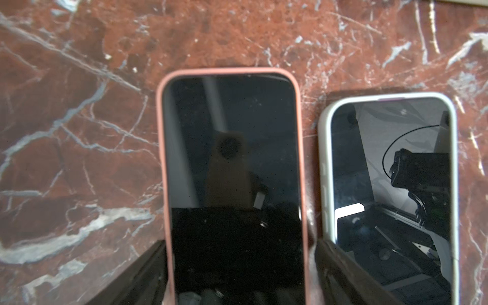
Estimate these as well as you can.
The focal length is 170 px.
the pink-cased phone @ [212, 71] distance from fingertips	4 inches
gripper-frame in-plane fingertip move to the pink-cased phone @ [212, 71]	1 inch left, then 3 inches up
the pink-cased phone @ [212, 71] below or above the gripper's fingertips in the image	above
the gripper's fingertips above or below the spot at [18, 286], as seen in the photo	above
